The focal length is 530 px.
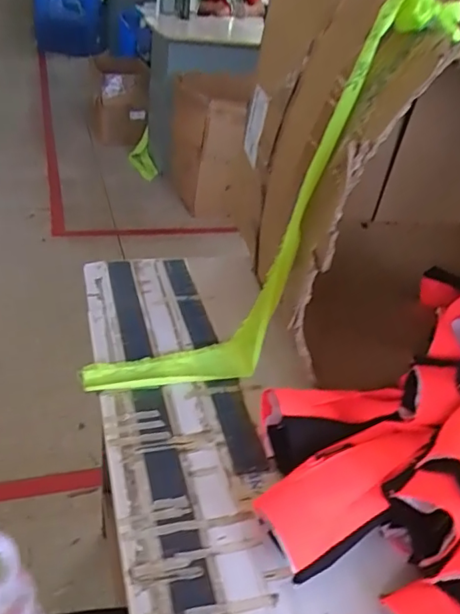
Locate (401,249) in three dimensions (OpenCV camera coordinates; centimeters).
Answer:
(37.3, -12.4, 116.3)

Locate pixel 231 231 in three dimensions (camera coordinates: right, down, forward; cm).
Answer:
(0.4, -35.9, 253.7)

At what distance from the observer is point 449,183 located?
1.106 metres

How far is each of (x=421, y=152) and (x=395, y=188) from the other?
8.2 centimetres

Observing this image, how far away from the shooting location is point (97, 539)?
122.6 centimetres

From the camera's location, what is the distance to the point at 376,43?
487 mm

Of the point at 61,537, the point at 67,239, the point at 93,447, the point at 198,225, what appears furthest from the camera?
the point at 198,225

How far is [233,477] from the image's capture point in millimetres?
565

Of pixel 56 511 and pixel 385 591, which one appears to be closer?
pixel 385 591

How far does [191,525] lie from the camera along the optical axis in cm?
50.9

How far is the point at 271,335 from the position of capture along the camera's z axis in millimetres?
669

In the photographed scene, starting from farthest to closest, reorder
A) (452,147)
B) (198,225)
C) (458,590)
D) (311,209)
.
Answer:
(198,225) → (452,147) → (311,209) → (458,590)

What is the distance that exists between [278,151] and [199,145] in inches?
75.00

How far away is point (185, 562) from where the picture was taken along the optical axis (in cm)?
47.8

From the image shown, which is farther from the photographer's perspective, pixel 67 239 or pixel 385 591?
pixel 67 239

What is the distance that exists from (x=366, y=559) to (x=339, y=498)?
0.246 feet

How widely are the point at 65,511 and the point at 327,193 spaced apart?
109.6 centimetres

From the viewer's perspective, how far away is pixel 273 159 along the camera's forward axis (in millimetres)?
686

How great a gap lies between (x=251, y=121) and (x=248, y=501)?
544 millimetres

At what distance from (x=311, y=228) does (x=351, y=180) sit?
0.282 ft

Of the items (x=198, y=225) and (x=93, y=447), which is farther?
(x=198, y=225)

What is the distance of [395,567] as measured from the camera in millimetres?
500

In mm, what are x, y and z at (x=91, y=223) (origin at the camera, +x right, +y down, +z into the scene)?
(-672, -407, 2559)
